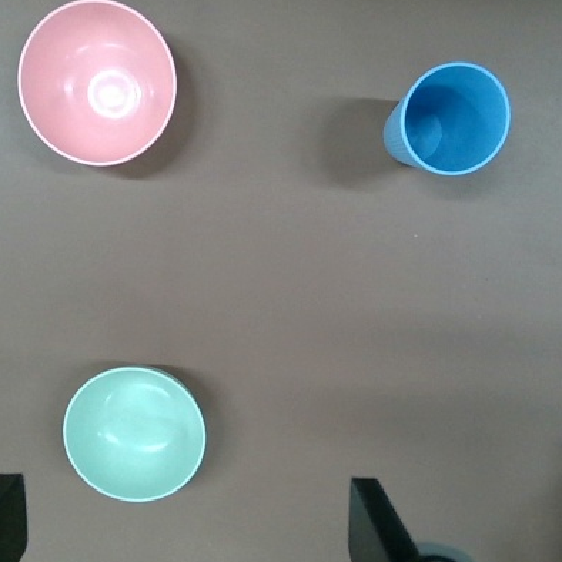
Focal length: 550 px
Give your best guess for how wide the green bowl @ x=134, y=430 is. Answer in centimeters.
13.7 cm.
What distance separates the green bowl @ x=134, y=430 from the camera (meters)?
0.569 m.
